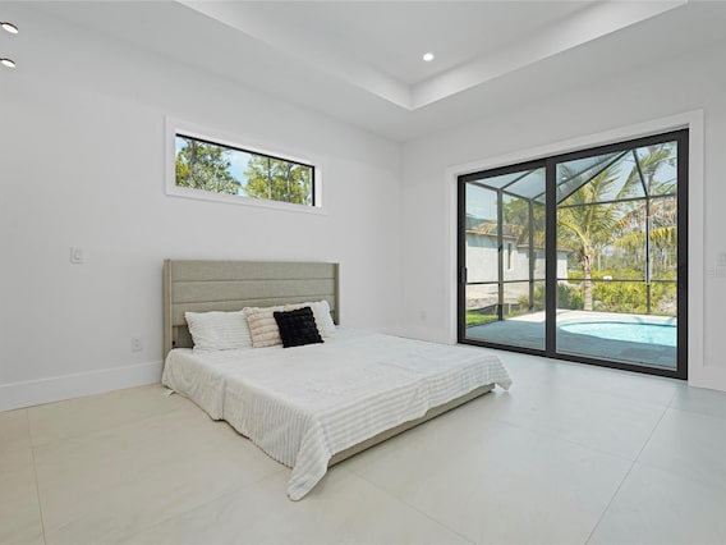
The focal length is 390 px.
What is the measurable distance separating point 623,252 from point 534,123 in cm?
167

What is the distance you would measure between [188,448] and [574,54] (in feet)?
14.0

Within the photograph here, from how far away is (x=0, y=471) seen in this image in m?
1.83

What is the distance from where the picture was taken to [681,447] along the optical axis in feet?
7.46

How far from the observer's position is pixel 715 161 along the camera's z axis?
341 centimetres

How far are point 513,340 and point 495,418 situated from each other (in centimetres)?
244

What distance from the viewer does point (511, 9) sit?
3.38m

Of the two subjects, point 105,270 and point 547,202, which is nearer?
point 105,270

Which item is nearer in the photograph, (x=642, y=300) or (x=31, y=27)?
(x=31, y=27)

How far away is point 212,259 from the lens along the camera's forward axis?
3.72 metres

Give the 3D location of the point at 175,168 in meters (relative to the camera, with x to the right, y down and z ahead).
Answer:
(-1.77, -0.98, 3.59)

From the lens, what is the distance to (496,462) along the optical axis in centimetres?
204

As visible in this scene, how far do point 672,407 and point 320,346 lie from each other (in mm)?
2675

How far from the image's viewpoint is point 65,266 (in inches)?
114

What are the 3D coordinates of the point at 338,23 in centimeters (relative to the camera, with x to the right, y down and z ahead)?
(-23, -224, 349)

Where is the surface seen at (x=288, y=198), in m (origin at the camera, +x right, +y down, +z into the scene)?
(-0.88, -0.86, 4.52)

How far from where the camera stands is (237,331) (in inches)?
132

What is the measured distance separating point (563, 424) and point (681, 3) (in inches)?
122

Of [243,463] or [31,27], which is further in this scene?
[31,27]

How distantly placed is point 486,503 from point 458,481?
182 mm

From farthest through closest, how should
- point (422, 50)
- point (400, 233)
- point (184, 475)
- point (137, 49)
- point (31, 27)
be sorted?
point (400, 233) → point (422, 50) → point (137, 49) → point (31, 27) → point (184, 475)

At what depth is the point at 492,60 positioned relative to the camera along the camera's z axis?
155 inches

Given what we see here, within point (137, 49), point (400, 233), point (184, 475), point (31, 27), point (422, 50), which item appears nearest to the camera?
point (184, 475)
